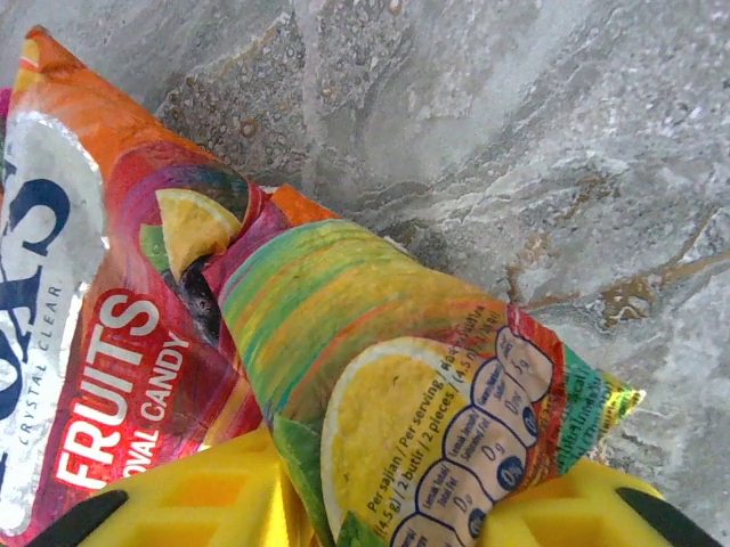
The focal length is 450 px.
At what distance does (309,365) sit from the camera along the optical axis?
66mm

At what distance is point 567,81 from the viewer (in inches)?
3.20

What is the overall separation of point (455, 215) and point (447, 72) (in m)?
0.029

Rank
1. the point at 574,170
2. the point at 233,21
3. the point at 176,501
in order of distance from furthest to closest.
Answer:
the point at 233,21 → the point at 574,170 → the point at 176,501

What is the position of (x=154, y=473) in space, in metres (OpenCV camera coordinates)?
(-0.033, 0.031, 0.069)

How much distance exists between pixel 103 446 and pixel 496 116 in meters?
0.105

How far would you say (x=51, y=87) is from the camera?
8.7cm

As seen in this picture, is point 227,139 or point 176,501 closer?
point 176,501

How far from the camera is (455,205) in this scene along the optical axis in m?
0.093

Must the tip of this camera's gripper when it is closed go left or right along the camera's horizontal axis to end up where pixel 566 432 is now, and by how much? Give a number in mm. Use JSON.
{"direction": "right", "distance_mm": 27}

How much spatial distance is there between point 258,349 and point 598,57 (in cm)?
7.8

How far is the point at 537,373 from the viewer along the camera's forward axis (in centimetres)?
6.3

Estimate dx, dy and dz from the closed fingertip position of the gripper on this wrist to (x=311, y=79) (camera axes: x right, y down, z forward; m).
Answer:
(-0.014, -0.081, 0.009)

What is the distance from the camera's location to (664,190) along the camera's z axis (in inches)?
3.04

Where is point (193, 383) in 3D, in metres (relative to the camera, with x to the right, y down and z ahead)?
(-0.035, 0.022, 0.091)

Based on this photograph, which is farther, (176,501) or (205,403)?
(205,403)

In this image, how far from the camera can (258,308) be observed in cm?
7.4

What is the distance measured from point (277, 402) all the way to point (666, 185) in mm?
75

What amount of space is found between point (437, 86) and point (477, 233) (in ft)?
0.103

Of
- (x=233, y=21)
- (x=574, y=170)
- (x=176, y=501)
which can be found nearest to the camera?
(x=176, y=501)

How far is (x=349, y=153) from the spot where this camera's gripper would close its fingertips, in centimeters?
6.4

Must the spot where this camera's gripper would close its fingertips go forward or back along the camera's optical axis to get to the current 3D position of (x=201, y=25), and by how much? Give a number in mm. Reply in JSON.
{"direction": "forward", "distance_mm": 20}

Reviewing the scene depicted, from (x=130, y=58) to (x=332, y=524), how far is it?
0.132 m

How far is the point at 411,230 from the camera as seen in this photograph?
0.321 ft

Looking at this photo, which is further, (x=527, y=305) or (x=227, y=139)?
(x=227, y=139)

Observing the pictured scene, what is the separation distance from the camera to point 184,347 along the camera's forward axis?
90 millimetres

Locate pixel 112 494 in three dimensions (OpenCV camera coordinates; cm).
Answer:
(-3.7, 3.2, 6.4)
